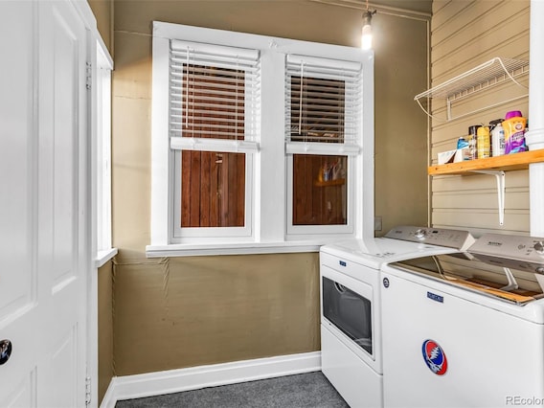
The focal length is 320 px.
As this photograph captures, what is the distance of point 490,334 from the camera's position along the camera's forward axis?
3.46ft

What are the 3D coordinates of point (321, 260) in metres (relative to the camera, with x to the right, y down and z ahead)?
(0.34, 0.39, 2.20)

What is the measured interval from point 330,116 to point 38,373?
2.22 m

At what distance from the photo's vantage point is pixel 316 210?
94.5 inches

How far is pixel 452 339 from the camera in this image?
118 centimetres

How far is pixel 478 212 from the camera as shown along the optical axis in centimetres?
220

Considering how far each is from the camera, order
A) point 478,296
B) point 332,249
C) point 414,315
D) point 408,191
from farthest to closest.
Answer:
point 408,191, point 332,249, point 414,315, point 478,296

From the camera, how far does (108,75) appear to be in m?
1.89

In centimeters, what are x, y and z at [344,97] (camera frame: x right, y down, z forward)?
(54, -81, 241)

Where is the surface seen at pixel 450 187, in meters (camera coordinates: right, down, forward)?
(1.33, -0.13, 2.42)

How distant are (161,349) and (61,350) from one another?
0.92m

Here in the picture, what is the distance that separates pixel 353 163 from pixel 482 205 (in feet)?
2.91

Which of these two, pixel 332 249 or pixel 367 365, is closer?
pixel 367 365

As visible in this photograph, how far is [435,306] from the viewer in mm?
1261

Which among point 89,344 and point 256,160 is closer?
point 89,344

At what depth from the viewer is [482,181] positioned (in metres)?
2.16

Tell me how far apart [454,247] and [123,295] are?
2011mm

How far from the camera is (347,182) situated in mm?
2453

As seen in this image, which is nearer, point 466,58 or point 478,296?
point 478,296

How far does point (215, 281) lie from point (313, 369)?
0.96 meters

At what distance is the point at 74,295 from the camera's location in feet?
4.20

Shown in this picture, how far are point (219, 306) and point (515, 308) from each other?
1604 mm

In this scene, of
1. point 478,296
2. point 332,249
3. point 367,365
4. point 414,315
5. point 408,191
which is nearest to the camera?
point 478,296
